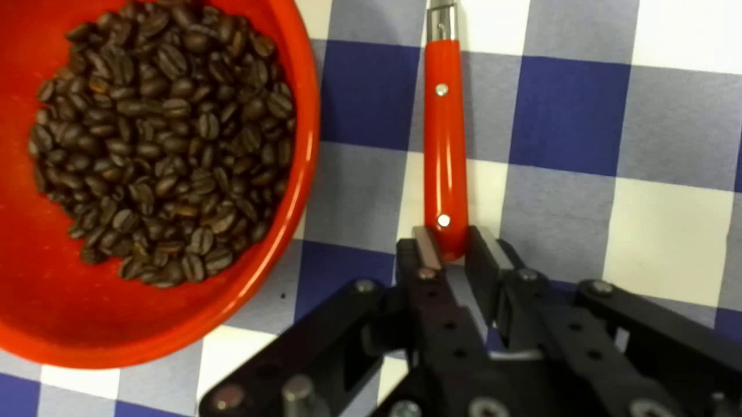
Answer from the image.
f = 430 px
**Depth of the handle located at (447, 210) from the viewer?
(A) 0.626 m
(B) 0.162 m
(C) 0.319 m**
B

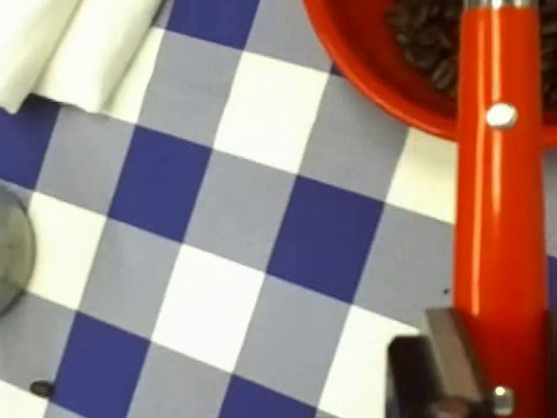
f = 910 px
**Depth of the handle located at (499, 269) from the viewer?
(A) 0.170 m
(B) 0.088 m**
A

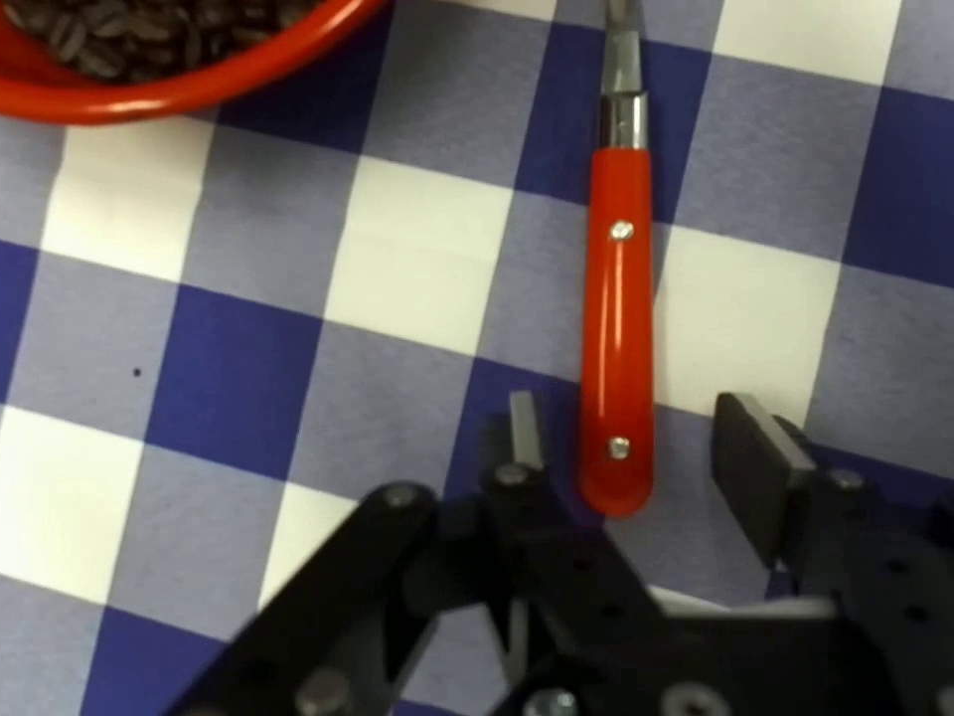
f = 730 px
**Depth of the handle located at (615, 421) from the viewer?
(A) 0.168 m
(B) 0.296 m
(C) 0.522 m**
A

